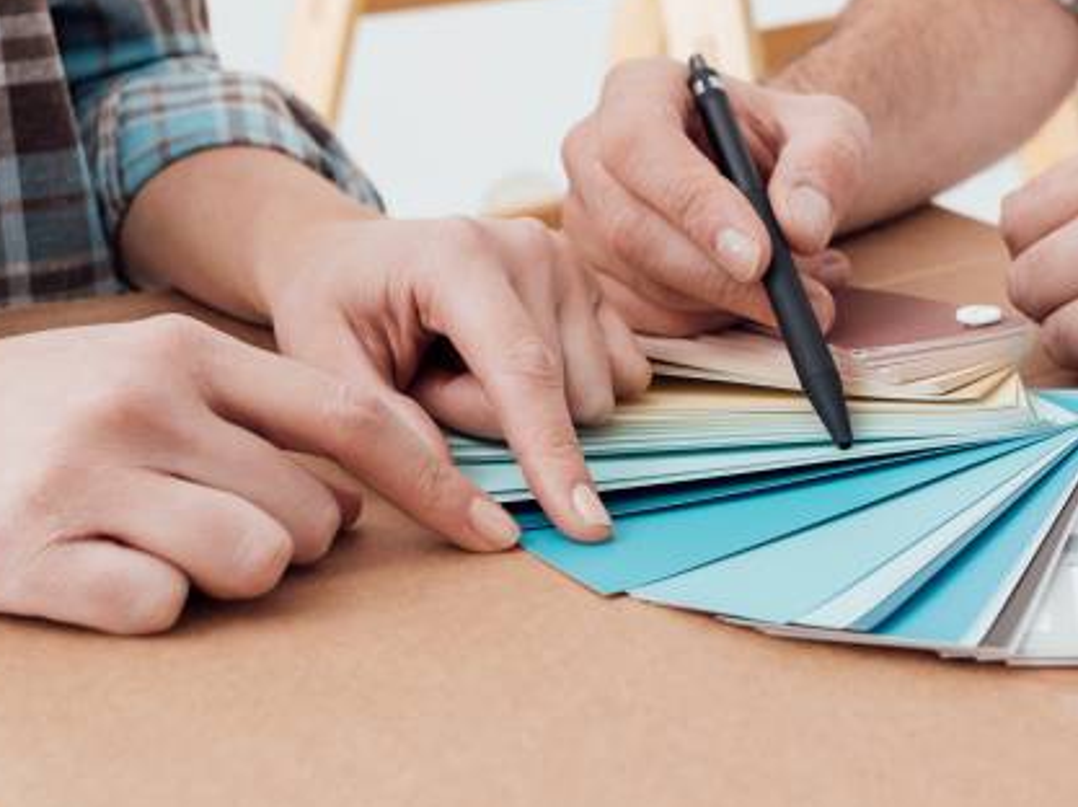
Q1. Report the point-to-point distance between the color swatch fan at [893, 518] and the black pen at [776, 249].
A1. 0.123 meters.

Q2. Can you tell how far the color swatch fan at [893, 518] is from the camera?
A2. 0.544 meters.

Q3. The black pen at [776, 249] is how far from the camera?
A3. 0.643 meters.

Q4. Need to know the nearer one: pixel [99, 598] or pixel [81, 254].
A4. Pixel [99, 598].

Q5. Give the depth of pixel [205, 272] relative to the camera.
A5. 0.764 meters.

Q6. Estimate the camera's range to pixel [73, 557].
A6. 0.496 meters.

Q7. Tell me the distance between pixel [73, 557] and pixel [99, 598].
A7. 0.012 meters.

